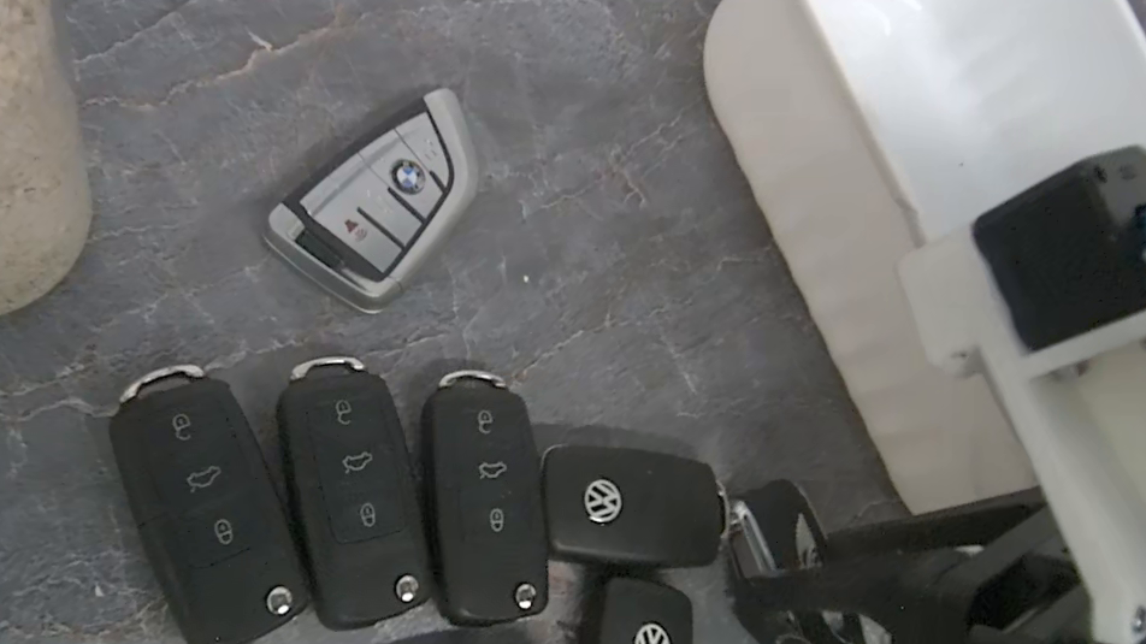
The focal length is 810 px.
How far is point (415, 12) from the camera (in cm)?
27.4
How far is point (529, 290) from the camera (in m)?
0.267
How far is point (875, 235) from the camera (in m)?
0.265
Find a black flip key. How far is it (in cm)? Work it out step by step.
Pixel: (341, 421)
Edges: (290, 502), (411, 478)
Apparent size = √((411 − 290)² + (502 − 478)²) = 123 px
Physical size ≈ 3.2 cm
Distance = focal length × physical size ÷ apparent size = 810 × 3.2 ÷ 123 = 21.1 cm
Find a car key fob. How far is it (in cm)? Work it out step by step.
Pixel: (196, 482)
Edges: (140, 530), (271, 480)
Apparent size = √((271 − 140)² + (530 − 480)²) = 140 px
Physical size ≈ 3.3 cm
Distance = focal length × physical size ÷ apparent size = 810 × 3.3 ÷ 140 = 19.1 cm
